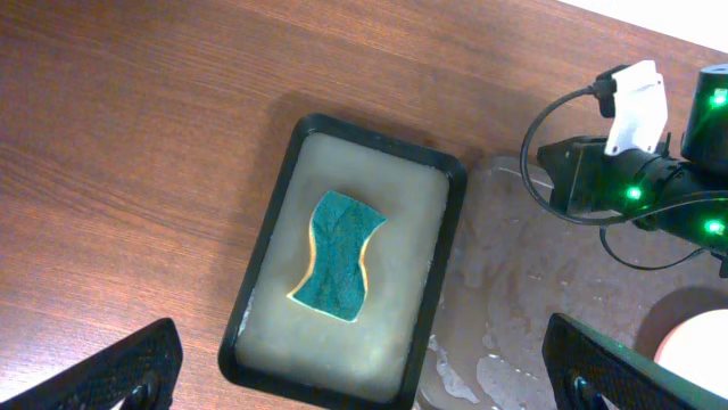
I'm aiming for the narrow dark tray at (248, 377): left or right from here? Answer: Left
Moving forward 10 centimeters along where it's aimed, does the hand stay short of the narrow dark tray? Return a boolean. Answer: True
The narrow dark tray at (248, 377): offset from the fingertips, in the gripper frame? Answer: 11.1 centimeters left, 23.0 centimeters down, 17.2 centimeters forward
